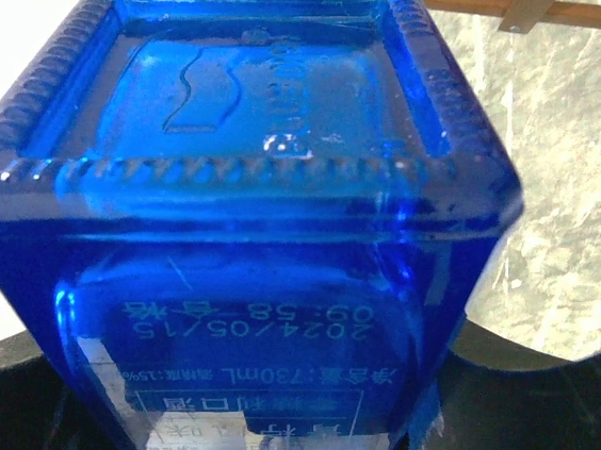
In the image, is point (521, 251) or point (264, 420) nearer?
point (264, 420)

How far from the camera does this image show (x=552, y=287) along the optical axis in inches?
14.16

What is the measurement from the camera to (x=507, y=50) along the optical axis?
0.414 meters

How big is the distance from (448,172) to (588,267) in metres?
0.346

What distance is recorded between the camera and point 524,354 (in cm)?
7.3

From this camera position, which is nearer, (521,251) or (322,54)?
(322,54)

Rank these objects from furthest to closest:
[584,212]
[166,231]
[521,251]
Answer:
1. [521,251]
2. [584,212]
3. [166,231]

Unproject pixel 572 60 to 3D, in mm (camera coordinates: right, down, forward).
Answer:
(212, -129, 360)

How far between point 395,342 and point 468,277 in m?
0.014

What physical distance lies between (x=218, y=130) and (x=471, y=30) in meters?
0.465

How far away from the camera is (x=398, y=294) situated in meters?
0.057

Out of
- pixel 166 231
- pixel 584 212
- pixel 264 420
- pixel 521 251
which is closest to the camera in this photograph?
pixel 166 231

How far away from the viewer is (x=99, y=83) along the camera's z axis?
69 mm

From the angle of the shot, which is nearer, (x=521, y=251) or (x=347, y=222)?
(x=347, y=222)

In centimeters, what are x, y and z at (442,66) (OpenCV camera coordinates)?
(2.0, -2.3, 6.7)

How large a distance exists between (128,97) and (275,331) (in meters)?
0.040

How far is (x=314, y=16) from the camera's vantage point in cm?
8.4

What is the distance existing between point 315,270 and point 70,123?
0.130ft

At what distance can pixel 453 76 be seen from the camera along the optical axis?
2.55 inches

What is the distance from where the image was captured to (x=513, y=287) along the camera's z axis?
38.9cm

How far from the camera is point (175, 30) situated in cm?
8.0

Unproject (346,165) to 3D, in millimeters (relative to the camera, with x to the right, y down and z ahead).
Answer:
(5, -7, 51)

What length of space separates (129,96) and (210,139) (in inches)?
0.65
